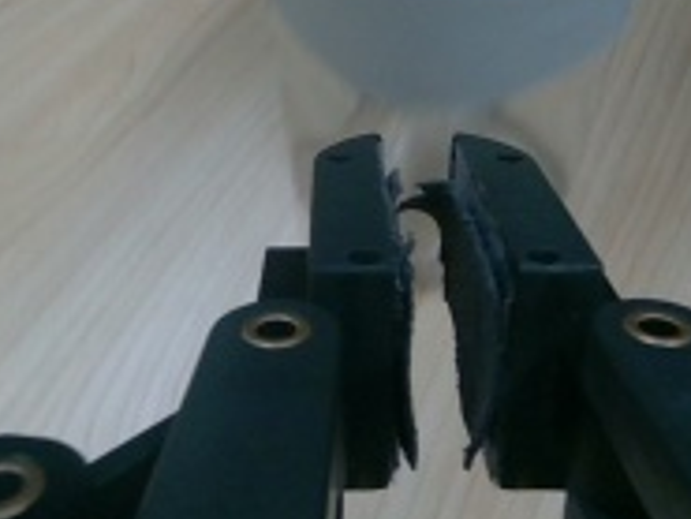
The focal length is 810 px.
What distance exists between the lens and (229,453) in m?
0.063

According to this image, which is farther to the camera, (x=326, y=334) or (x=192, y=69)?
(x=192, y=69)

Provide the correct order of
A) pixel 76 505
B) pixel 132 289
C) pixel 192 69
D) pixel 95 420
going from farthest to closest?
pixel 192 69 → pixel 132 289 → pixel 95 420 → pixel 76 505

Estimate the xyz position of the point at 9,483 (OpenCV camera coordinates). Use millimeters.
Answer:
(-26, 17, 64)

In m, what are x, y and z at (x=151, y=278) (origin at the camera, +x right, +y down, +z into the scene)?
(-0.053, 0.005, 0.224)

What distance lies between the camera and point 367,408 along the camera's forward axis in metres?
0.085

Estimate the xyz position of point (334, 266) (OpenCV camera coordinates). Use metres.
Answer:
(-0.001, 0.001, 0.084)

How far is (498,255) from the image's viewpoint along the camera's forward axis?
0.088 meters

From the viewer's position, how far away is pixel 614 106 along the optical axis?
0.253m

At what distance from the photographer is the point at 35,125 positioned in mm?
259

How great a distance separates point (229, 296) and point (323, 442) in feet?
0.524

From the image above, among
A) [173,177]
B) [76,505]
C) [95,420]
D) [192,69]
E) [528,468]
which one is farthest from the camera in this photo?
[192,69]

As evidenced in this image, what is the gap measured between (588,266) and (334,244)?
1.05 inches

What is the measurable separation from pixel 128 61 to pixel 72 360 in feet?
0.371

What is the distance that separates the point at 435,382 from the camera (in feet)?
0.667

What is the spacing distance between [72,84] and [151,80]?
0.026m

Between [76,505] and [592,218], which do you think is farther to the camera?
[592,218]

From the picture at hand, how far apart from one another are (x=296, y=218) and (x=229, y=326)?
157 mm

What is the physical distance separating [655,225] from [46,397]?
0.169 meters

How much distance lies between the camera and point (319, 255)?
0.086 meters

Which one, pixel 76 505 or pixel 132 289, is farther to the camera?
pixel 132 289

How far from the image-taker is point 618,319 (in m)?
0.078

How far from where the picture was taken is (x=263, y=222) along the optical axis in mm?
234
